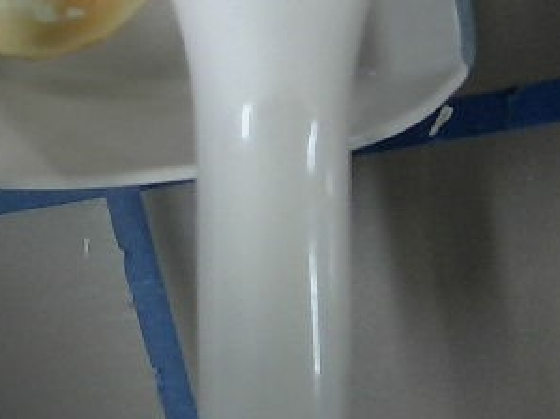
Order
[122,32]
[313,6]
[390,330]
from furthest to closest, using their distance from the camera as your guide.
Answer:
[390,330] > [122,32] > [313,6]

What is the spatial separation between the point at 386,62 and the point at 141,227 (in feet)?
0.251

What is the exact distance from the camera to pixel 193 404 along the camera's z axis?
245mm

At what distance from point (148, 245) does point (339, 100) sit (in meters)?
0.115

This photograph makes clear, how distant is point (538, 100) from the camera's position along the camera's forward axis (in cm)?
20.3

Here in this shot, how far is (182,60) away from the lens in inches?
7.90

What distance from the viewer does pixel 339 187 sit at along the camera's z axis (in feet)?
0.412

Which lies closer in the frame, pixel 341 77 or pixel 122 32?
pixel 341 77

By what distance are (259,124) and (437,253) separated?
0.359 feet

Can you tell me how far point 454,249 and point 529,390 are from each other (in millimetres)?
43

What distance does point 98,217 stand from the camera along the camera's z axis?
226 mm

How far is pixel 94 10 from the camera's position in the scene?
18.9 centimetres

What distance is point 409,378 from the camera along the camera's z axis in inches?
9.17

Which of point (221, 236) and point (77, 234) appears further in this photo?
point (77, 234)

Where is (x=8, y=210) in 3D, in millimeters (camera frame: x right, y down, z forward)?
(-73, 0, 228)

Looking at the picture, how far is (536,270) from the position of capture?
0.715ft

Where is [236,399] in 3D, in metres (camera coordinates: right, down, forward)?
(-0.006, 0.027, 0.124)

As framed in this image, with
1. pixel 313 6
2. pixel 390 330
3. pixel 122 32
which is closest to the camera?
pixel 313 6

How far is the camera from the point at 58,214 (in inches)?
8.93

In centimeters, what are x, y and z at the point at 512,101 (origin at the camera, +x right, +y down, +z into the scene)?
(5.3, -2.5, 20.4)

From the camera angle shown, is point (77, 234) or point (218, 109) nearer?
point (218, 109)

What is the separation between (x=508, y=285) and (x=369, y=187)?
42 millimetres
